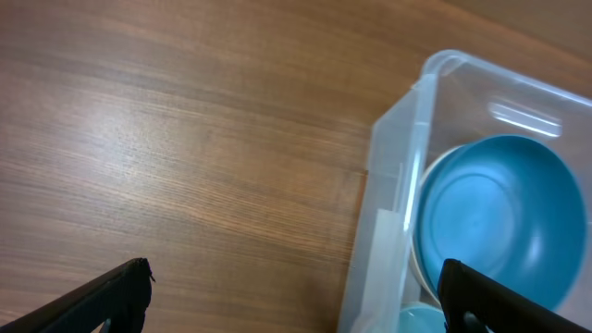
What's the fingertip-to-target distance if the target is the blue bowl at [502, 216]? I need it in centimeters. About 36.7 centimeters
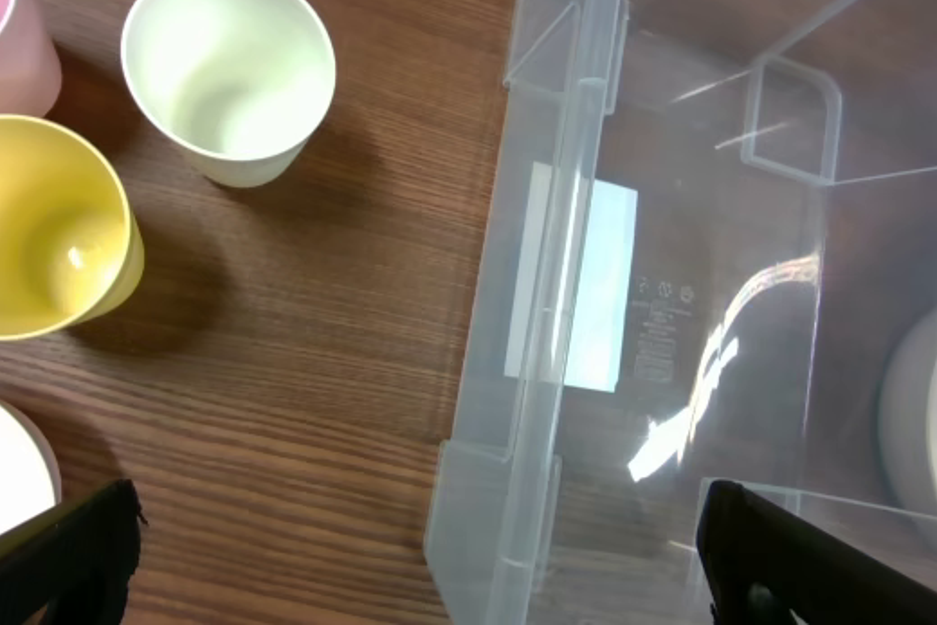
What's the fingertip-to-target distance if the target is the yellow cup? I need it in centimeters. About 24.7 centimeters
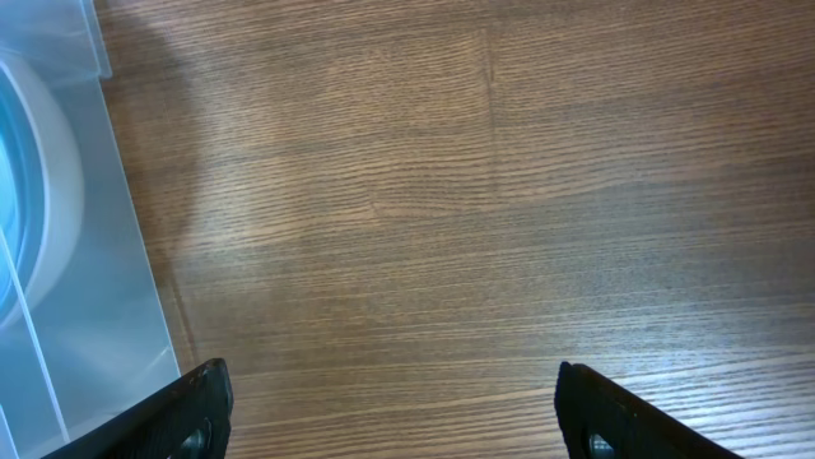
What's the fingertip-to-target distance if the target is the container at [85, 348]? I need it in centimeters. About 27.5 centimeters
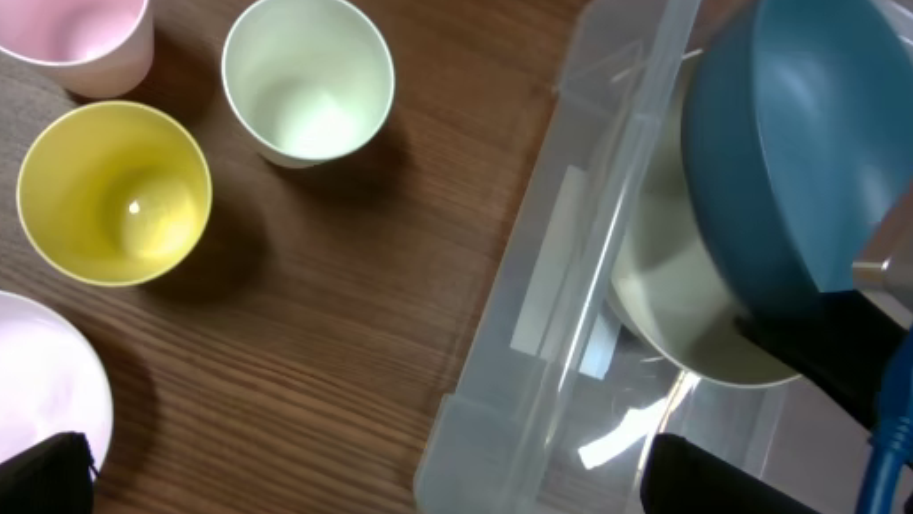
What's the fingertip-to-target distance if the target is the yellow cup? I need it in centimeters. About 26.3 centimeters
